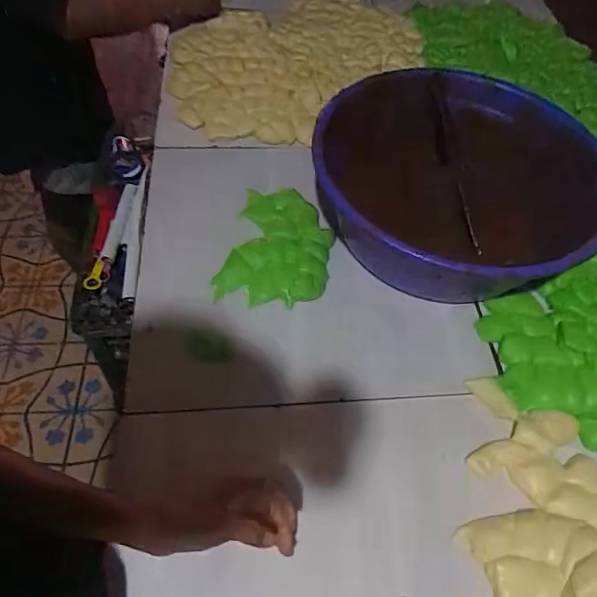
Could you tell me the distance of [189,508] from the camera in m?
0.420

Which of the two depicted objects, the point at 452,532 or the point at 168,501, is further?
the point at 452,532

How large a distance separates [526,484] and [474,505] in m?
0.068

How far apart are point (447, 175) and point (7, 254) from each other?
1.703 meters

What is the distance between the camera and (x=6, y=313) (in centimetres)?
170.4

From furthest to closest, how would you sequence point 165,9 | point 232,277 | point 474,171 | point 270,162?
point 165,9 → point 270,162 → point 474,171 → point 232,277

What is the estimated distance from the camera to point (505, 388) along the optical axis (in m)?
0.627

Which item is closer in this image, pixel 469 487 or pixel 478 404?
pixel 469 487

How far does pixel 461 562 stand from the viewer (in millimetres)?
508

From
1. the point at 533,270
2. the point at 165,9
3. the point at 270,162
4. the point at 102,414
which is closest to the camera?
the point at 533,270

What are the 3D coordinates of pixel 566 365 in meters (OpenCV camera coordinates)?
(0.362, 0.090, 0.645)

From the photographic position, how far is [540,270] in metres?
0.576

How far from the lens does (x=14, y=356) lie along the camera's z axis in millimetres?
1611

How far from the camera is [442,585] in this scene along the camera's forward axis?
1.637ft

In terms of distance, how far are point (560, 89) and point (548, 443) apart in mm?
867

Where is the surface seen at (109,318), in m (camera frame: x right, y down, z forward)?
(-0.338, 0.036, 0.855)

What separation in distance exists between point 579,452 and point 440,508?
7.62 inches

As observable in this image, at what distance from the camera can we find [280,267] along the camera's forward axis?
2.307ft

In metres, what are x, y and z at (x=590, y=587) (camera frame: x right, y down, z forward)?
(0.297, 0.294, 0.485)

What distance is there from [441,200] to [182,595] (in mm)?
682

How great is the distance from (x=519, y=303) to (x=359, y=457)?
1.110 ft

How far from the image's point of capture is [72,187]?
1.164 metres

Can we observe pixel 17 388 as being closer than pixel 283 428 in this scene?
No
